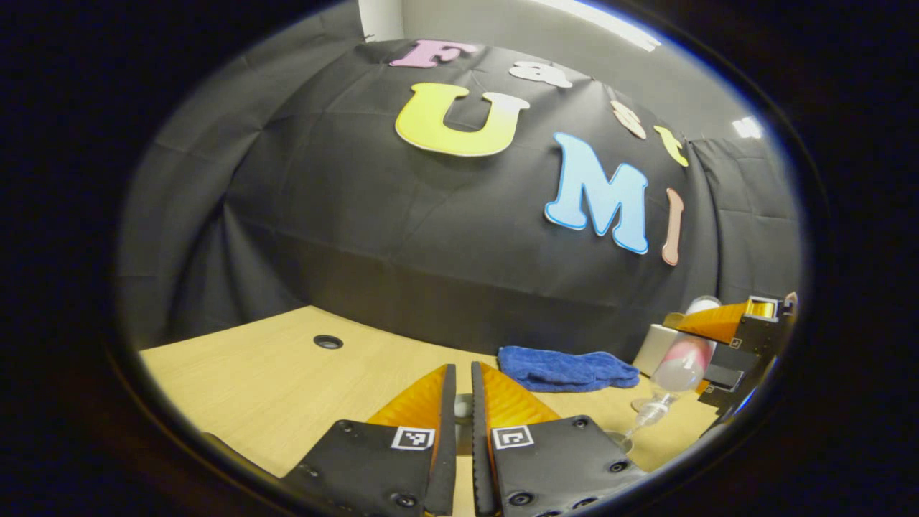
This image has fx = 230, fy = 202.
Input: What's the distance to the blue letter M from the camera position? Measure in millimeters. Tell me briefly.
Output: Around 517 millimetres.
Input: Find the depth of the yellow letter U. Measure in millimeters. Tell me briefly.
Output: That's 473 millimetres.
